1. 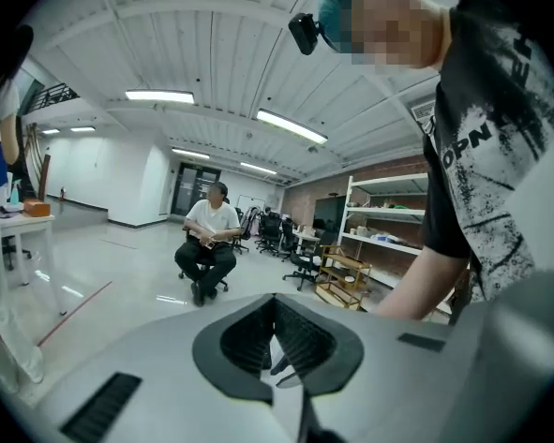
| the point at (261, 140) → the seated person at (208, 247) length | 3.03 m. |
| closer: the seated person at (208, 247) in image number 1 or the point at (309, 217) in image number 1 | The seated person at (208, 247) in image number 1. |
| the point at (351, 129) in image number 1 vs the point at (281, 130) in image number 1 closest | The point at (351, 129) in image number 1. |
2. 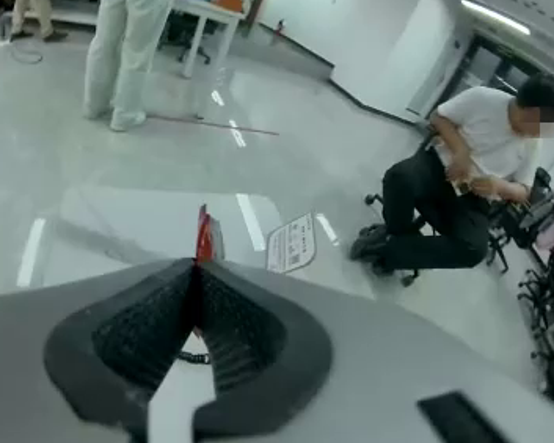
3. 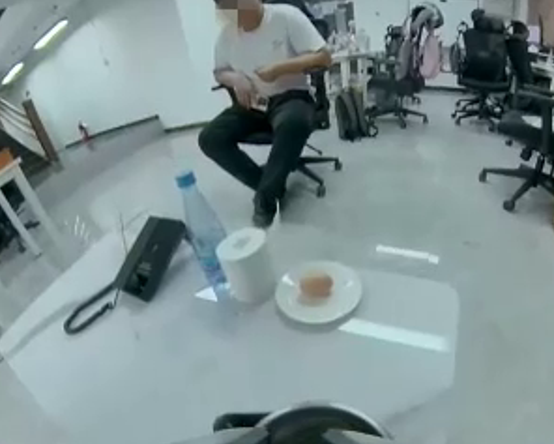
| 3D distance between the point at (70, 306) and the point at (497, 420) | 1.21 m. |
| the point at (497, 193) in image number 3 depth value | 1.51 m. |
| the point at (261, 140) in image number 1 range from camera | 3.32 m. |
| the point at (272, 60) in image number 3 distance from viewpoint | 1.50 m. |
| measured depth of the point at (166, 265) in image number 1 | 1.75 m. |
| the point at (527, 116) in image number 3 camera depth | 1.29 m. |
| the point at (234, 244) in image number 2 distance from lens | 0.53 m. |
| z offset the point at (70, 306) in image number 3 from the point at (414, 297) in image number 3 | 0.18 m. |
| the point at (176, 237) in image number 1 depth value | 3.25 m. |
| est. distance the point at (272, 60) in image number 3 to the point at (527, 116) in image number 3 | 1.45 m. |
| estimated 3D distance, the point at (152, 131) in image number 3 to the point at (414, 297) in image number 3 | 5.42 m. |
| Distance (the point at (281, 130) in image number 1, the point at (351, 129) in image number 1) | 1.38 m. |
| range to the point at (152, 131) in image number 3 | 4.95 m. |
